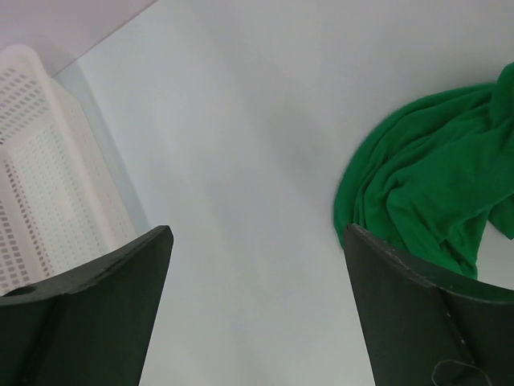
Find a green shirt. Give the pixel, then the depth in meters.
(434, 185), 0.321 meters
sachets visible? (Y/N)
N
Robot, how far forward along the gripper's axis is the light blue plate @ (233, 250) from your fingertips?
This photo doesn't show any light blue plate.
